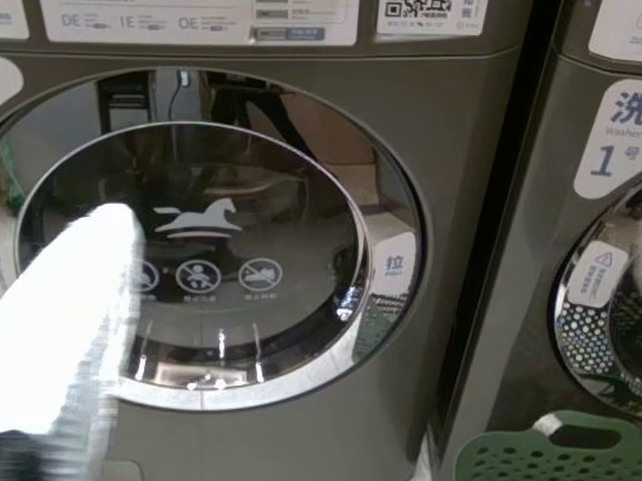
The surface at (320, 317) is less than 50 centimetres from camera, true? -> No
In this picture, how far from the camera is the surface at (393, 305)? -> 100.6 centimetres
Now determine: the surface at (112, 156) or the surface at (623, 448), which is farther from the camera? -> The surface at (623, 448)
